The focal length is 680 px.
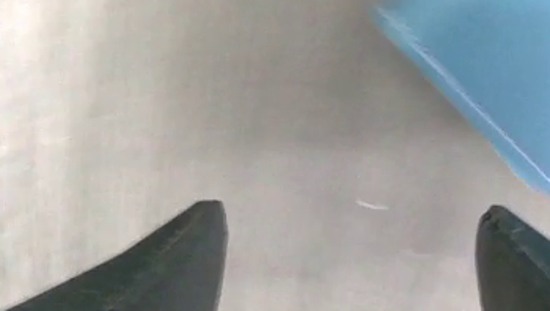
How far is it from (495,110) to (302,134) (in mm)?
49

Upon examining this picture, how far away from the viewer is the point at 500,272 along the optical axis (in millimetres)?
124

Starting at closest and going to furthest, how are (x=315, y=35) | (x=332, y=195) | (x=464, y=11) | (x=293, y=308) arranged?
1. (x=464, y=11)
2. (x=315, y=35)
3. (x=332, y=195)
4. (x=293, y=308)

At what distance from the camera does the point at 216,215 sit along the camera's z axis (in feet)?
0.493

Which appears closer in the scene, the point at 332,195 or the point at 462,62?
the point at 462,62

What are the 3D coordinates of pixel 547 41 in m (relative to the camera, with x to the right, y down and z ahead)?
(0.058, -0.024, 0.138)

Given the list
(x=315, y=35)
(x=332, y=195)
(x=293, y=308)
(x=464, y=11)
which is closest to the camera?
(x=464, y=11)

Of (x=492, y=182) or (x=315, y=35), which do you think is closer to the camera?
(x=315, y=35)

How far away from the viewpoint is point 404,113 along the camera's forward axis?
17.0cm

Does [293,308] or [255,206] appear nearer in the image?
[255,206]

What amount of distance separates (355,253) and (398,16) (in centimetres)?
7.3

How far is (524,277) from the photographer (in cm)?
10.7

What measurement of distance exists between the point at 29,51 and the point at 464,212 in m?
0.119

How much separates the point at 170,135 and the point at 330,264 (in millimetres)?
60

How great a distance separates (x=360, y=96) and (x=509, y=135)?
0.125 ft

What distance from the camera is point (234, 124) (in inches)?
6.63

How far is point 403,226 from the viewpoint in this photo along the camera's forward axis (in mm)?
189

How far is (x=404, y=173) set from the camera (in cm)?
18.0

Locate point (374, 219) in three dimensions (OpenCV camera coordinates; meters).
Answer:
(0.028, 0.018, 0.187)

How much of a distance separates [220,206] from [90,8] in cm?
5.5

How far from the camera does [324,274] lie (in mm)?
196

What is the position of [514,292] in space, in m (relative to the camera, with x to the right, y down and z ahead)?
(0.042, 0.024, 0.114)

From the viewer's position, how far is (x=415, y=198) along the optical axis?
18.4 centimetres
